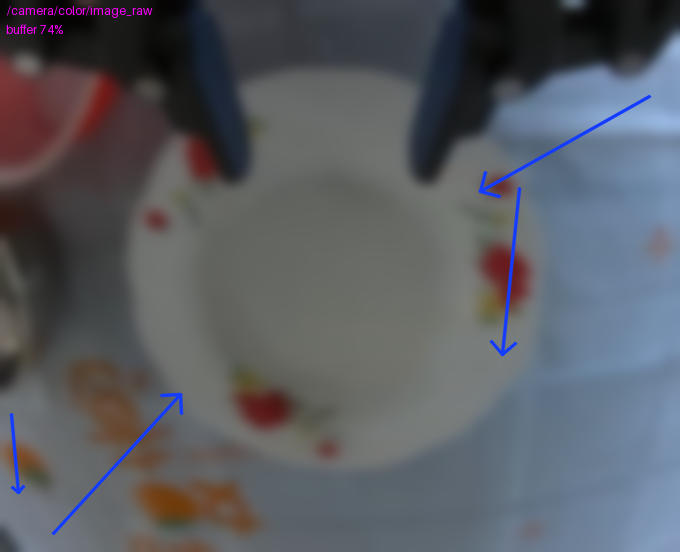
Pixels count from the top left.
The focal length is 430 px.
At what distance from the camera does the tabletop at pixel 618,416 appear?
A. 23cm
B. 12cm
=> A
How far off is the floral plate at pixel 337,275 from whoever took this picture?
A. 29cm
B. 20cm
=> B
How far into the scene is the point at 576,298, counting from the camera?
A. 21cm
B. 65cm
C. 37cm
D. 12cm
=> A
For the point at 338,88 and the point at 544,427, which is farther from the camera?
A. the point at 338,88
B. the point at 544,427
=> B
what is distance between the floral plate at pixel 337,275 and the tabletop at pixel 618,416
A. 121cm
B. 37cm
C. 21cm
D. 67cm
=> C
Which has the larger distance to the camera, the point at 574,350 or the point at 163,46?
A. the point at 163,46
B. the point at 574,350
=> B
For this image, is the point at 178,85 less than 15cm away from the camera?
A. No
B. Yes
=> B
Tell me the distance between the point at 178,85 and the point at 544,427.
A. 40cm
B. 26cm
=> B
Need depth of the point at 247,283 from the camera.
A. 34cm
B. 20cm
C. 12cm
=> B
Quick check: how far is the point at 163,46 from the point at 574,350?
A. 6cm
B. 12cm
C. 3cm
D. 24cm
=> D
